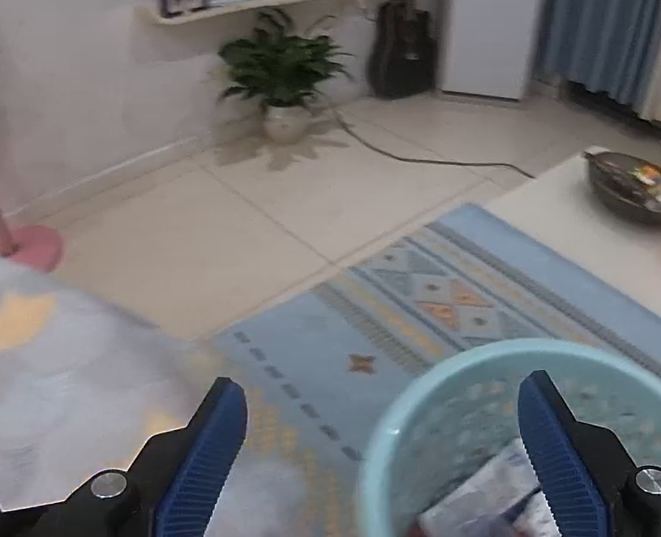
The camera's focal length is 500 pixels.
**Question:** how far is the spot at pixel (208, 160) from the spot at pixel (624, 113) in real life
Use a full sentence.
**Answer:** The distance of the spot at pixel (624, 113) from the spot at pixel (208, 160) is about 7.3 feet.

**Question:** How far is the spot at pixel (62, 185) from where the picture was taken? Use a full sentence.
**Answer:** The photo places the spot at pixel (62, 185) at a depth of 5.5 feet.

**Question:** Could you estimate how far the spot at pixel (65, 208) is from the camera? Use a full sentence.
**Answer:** The camera's distance to the spot at pixel (65, 208) comes out to 5.6 feet.

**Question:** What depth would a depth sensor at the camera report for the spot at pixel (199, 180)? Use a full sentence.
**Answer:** From the lens, the spot at pixel (199, 180) is about 6.0 feet away.

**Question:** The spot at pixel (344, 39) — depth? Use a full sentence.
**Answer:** Looking through the camera, the spot at pixel (344, 39) is about 7.2 feet away.

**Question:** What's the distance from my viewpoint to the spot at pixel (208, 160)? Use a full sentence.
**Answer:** The distance between the lens and the spot at pixel (208, 160) is 6.4 feet.

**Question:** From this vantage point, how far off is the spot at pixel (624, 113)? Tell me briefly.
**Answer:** The depth of the spot at pixel (624, 113) is 7.8 feet.

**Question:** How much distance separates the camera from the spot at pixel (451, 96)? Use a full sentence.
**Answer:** Relative to the camera, the spot at pixel (451, 96) sits at a depth of 8.3 feet.

